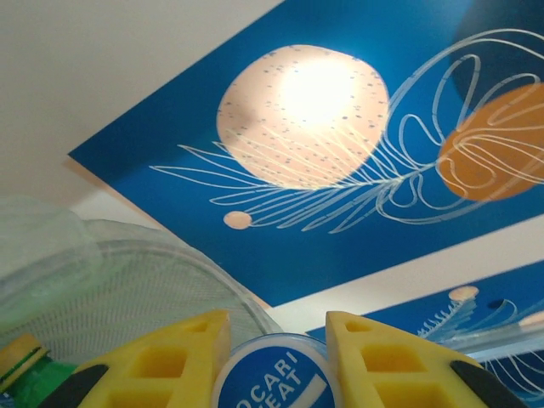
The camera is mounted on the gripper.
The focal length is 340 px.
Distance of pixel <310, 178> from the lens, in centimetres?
39.4 centimetres
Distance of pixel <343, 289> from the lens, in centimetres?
57.4 centimetres
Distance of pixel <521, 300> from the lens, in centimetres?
62.4 centimetres
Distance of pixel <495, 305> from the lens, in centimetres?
63.5 centimetres
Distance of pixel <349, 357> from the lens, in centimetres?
6.6 centimetres
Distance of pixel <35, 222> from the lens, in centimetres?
13.1 centimetres
